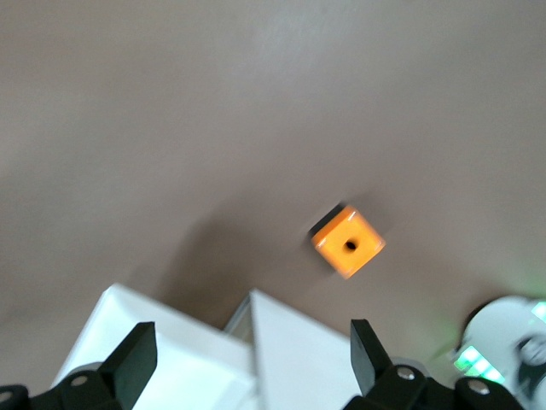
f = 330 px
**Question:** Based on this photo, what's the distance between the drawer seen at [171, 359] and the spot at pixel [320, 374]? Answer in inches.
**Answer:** 7.6

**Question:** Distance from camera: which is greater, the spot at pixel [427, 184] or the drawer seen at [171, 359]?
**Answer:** spot at pixel [427, 184]

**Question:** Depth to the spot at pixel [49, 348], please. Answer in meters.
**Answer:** 0.552

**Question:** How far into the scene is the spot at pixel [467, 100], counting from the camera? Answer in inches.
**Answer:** 20.1

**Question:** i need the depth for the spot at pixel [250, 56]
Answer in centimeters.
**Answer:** 46.6

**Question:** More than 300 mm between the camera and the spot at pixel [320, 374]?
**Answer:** Yep.

